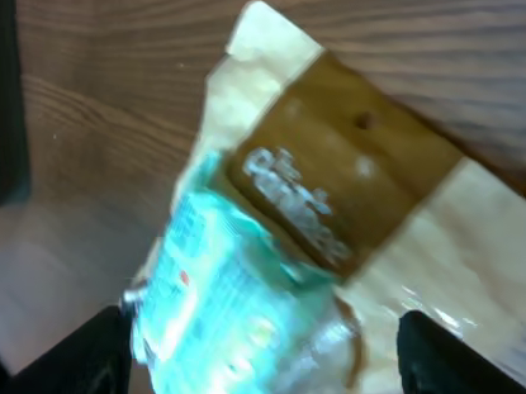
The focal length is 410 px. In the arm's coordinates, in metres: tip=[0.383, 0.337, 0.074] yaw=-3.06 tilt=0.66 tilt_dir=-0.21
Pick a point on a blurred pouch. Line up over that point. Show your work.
Blurred pouch: pixel (318, 232)
Where the gripper would land: (373, 253)
Error right in the image: about -0.020 m
Error up in the image: about 0.004 m
Image right, in the arm's axes = (cos(yaw), sin(yaw)) = (cos(-3.06), sin(-3.06)) = (-0.997, -0.082)
Image up, in the arm's axes = (-sin(yaw), cos(yaw)) = (0.082, -0.997)
Move = error right * image right + error up * image up = -0.020 * (-0.997, -0.082) + 0.004 * (0.082, -0.997) = (0.020, -0.002) m
Goal = tip + move = (0.383, 0.337) + (0.020, -0.002) = (0.403, 0.335) m
Distance to move = sqrt(0.020^2 + (-0.002)^2) = 0.02010 m
Lined up to begin with (within 0.02 m)? 0.02010 >= 0.02, so no
